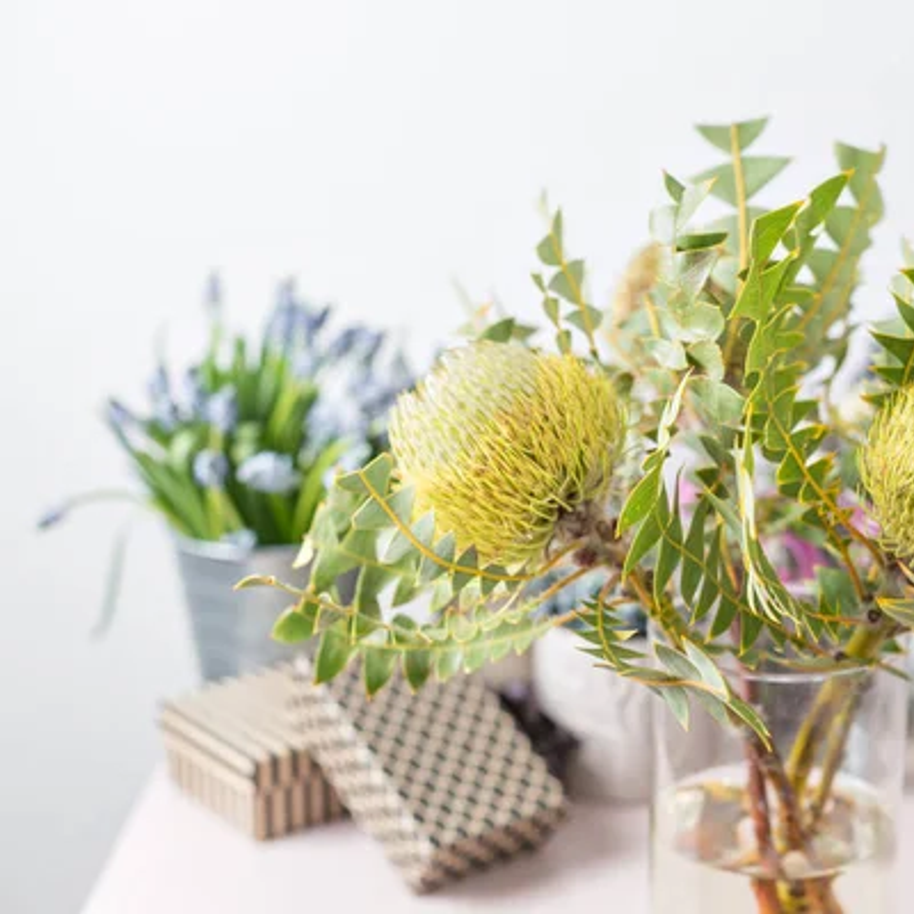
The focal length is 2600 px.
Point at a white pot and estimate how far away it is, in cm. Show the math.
Position in the image: (595, 718)
Edges: (551, 631), (638, 800)
Size in the image = √((638 - 551)² + (800 - 631)²) = 190 px
Real size ≈ 11.2 cm
Distance from the camera = focal length · real size / size in the image = 2600 · 11.2 / 190 = 153.3 cm
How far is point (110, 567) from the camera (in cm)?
190.8
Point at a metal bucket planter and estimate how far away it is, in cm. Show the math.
Position in the image: (236, 608)
Edges: (227, 544), (243, 670)
Size in the image = √((243 - 227)² + (670 - 544)²) = 127 px
Real size ≈ 8.0 cm
Distance from the camera = focal length · real size / size in the image = 2600 · 8.0 / 127 = 163.8 cm
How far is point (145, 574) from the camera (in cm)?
191.5
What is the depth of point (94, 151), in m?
1.816
